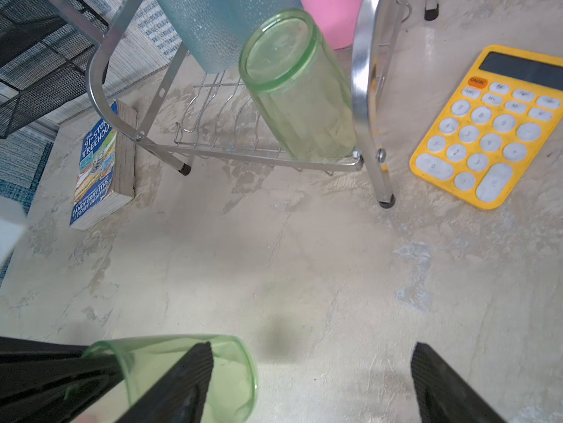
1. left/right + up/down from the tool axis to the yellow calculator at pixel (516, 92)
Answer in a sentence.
Translate 18.6 centimetres to the right and 7.9 centimetres up.
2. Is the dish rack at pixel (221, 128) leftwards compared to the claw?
yes
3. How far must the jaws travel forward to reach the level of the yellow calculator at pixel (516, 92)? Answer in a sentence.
It's 18.6 centimetres.
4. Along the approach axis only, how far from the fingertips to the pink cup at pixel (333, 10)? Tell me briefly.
About 23.8 centimetres.
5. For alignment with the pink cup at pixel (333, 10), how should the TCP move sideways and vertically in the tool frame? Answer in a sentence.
It needs 2.5 centimetres to the right and 14.3 centimetres up.
